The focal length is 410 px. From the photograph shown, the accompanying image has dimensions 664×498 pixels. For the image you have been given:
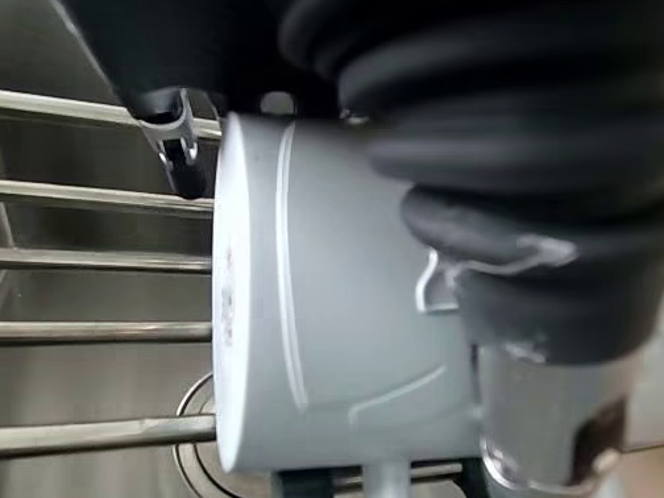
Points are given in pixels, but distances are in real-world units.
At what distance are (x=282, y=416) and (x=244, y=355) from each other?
0.54 inches

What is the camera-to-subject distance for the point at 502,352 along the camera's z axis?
62 mm

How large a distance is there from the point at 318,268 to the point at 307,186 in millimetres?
15

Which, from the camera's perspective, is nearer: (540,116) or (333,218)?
(540,116)

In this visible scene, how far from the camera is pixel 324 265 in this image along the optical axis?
0.07m

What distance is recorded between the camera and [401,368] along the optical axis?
2.89 inches

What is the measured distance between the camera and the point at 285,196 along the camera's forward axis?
0.245ft

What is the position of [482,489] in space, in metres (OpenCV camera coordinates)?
(0.038, 0.061, 0.103)

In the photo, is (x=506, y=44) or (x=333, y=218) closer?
(x=506, y=44)

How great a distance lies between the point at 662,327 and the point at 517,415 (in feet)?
0.13

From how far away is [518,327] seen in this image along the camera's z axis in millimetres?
58

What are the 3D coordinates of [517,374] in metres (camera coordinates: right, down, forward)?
(0.028, 0.019, 0.062)

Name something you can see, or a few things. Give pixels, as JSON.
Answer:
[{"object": "mug", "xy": [333, 336]}]

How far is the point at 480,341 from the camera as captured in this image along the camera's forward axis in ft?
0.21

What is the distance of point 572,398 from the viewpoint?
6.1cm

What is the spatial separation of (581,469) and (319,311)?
5.1 centimetres

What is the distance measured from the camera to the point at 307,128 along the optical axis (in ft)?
0.27

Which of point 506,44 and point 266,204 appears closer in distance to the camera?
point 506,44
